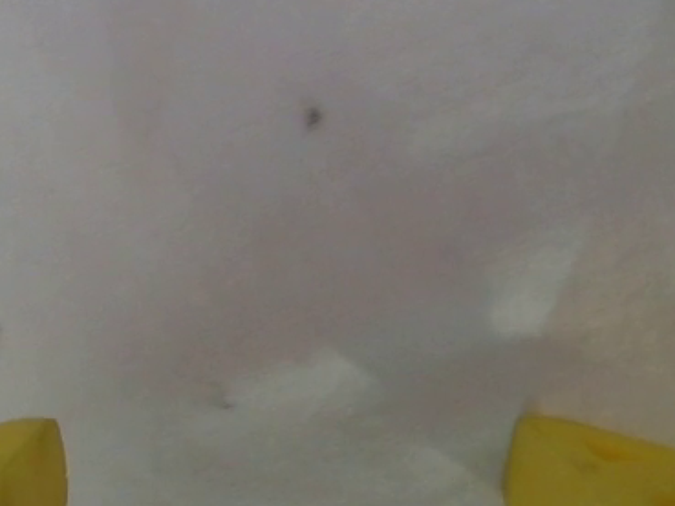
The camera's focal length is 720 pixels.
Of point x=50, y=351 and point x=566, y=114, which one is farther from the camera? Point x=50, y=351.
Determine whether point x=522, y=183 is located at a distance greater than 22cm from the camera. True or false? False.
Is point x=235, y=185 less than 24cm out from the lens? True or false? True.
